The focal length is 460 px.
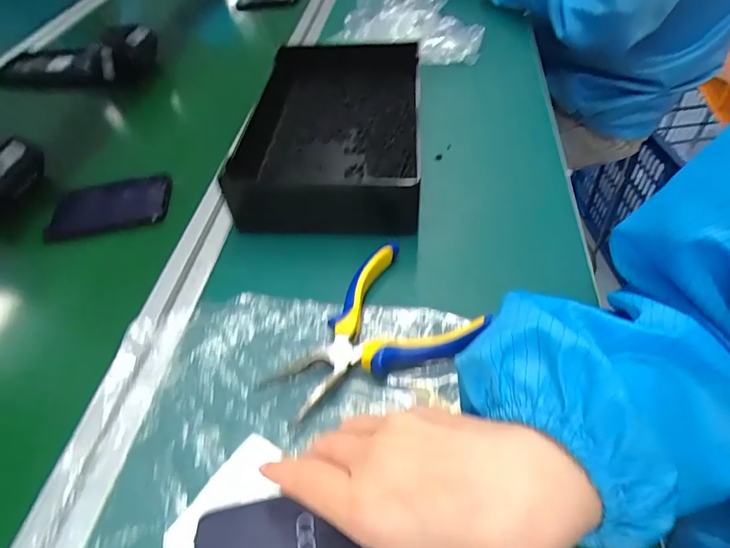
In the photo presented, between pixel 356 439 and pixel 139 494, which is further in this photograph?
pixel 139 494

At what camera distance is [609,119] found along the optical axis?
0.802 meters

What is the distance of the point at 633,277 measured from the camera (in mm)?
289

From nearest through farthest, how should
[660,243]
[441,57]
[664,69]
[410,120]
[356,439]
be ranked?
[356,439]
[660,243]
[410,120]
[441,57]
[664,69]

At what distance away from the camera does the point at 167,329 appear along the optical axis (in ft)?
1.107

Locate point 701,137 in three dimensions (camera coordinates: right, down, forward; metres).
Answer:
(0.962, -0.390, 1.321)

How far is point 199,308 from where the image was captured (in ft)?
1.132

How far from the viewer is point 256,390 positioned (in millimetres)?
299

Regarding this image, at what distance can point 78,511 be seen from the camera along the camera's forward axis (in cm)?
25.9

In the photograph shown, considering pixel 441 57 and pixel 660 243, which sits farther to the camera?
pixel 441 57

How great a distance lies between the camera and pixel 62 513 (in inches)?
10.24

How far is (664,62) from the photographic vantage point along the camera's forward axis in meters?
0.718

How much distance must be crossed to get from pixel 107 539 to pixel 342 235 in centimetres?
25.7

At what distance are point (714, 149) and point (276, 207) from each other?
293 mm

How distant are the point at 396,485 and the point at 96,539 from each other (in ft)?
0.591

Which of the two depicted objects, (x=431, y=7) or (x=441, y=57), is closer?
(x=441, y=57)

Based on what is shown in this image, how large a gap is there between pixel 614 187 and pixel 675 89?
0.429 m

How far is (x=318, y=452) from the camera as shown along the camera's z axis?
0.223 m

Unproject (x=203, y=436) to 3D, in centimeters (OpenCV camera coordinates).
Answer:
(-9.8, 9.9, 28.4)

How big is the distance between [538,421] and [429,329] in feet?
0.453

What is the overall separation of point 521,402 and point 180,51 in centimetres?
142.1

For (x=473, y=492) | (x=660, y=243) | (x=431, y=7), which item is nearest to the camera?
(x=473, y=492)

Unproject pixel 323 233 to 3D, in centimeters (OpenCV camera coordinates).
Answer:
(-3.5, -3.5, 39.4)
